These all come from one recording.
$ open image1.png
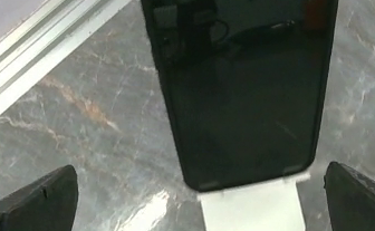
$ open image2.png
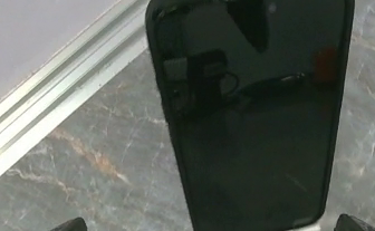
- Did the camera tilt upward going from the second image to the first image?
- no
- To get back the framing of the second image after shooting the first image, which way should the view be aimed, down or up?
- up
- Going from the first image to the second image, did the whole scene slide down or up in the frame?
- down
